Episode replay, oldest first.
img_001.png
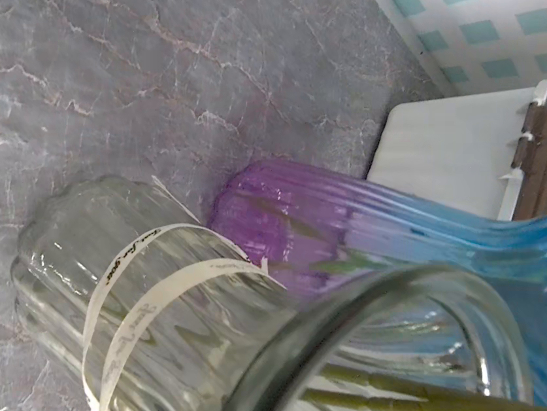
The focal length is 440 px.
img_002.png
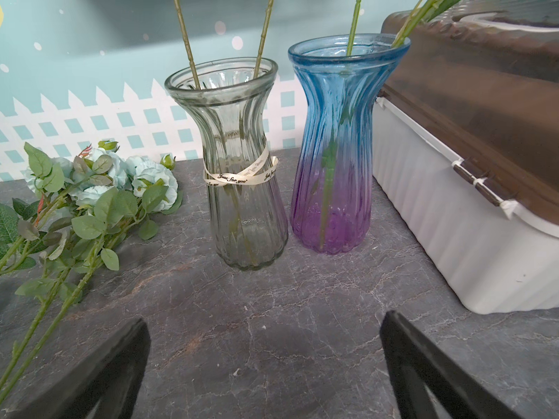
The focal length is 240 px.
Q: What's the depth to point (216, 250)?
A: about 31 centimetres
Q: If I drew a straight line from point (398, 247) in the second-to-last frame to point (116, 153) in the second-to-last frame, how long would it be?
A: about 17 centimetres
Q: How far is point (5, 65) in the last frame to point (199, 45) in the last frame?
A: about 38 centimetres
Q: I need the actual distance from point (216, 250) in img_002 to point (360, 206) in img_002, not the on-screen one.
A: about 19 centimetres
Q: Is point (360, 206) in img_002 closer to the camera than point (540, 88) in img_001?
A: yes
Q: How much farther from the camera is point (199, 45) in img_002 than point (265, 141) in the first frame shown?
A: 8 centimetres
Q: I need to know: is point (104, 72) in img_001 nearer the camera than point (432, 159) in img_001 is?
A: yes
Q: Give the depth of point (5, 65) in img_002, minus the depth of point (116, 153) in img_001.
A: 14 centimetres
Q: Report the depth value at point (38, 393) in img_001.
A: about 25 centimetres
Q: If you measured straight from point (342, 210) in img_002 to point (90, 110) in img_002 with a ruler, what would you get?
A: about 56 centimetres
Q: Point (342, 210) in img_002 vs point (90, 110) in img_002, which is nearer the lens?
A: point (342, 210) in img_002
